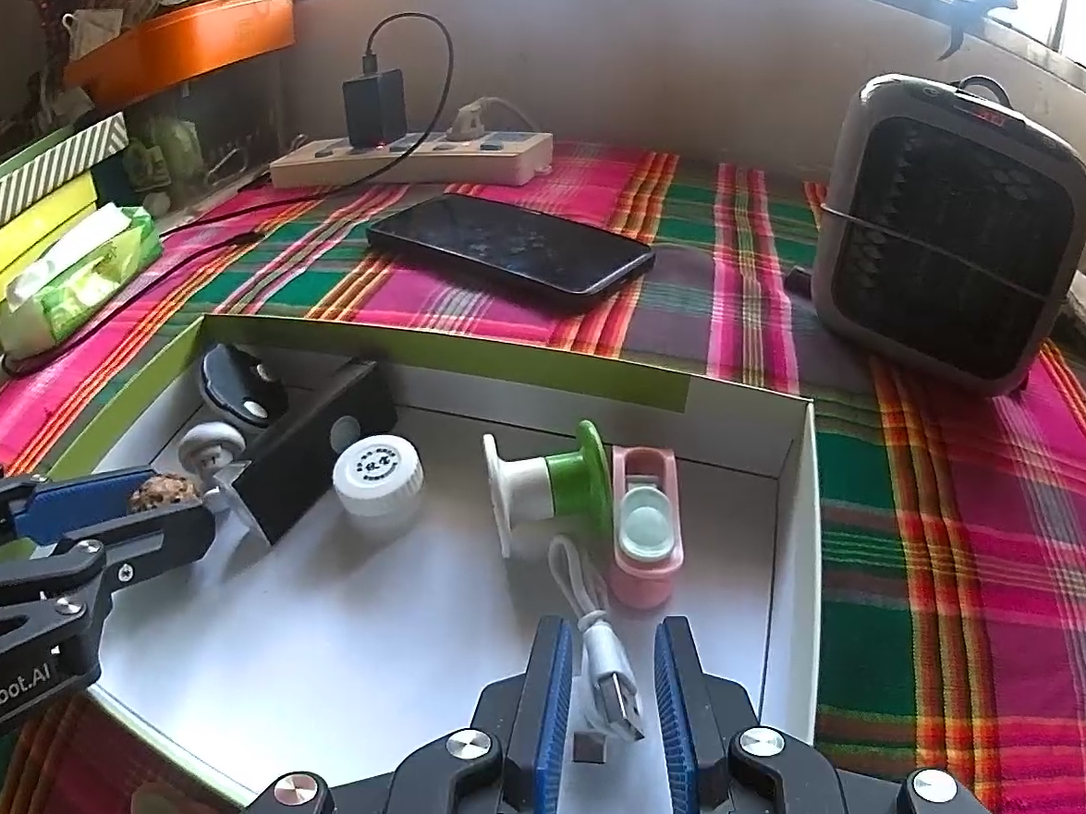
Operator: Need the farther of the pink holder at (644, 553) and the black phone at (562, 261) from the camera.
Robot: The black phone is the farther one.
